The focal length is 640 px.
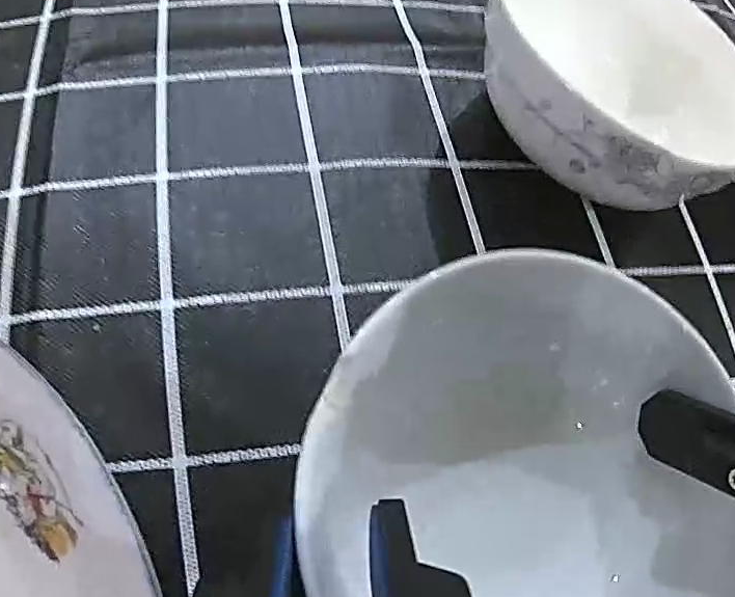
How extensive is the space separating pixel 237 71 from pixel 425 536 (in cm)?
16.7

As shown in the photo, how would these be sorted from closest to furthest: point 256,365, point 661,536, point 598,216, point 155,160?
1. point 661,536
2. point 256,365
3. point 155,160
4. point 598,216

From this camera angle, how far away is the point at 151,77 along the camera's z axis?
207mm

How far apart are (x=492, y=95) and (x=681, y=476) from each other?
13.2 centimetres

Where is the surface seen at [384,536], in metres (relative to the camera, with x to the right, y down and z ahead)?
(0.003, 0.039, 0.100)

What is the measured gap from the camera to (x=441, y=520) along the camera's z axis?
0.145 metres

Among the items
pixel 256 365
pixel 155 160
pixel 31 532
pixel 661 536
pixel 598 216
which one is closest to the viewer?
pixel 31 532

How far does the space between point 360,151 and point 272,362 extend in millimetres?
80

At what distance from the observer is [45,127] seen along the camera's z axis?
19.0 centimetres

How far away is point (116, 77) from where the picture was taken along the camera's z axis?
0.671ft

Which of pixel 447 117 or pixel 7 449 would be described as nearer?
pixel 7 449

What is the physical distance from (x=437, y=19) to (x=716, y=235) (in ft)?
0.475

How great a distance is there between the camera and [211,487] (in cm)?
15.1

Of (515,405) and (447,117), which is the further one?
(447,117)

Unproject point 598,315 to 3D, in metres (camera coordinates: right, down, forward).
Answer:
(0.056, 0.003, 0.147)

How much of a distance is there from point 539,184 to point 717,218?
86 mm

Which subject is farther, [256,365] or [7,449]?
[256,365]

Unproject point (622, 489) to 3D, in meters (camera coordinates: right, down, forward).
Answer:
(0.067, 0.048, 0.150)

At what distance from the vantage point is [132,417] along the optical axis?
15.5 cm

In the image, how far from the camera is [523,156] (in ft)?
0.733

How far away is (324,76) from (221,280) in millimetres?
91

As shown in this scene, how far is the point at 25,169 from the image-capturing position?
0.181 metres

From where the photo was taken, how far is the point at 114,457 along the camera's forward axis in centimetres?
14.9
